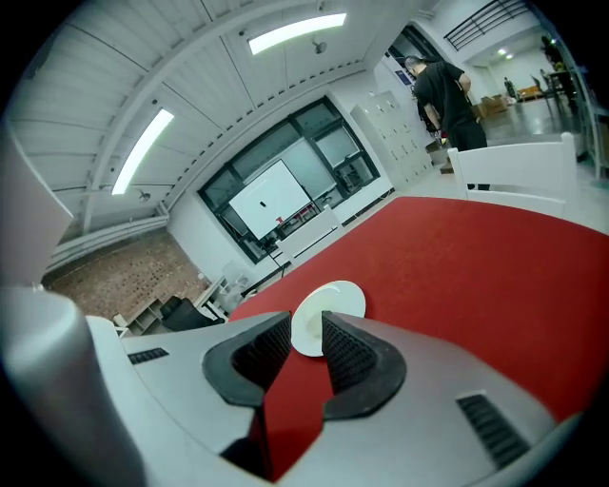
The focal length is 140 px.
Input: does point x=332, y=203 exceed 610 centimetres in distance from the camera
(Y/N)
Output: N
Input: Tell me the distance from the viewpoint to point x=247, y=275. I need it in cm. Round it. Don't use digits.
Output: two hundred eighty-eight centimetres
Input: Do you think point x=213, y=303 or point x=282, y=172 is closer to the camera?
Output: point x=282, y=172
Input: Tell me how far into the scene point x=241, y=174 sits, measured from the camera. I need it in cm. Round it. Don't use digits.
Output: two hundred seventy centimetres
Input: What's the depth to point x=273, y=118 in cm? Round it. Don't use digits.
Output: two hundred twenty-four centimetres
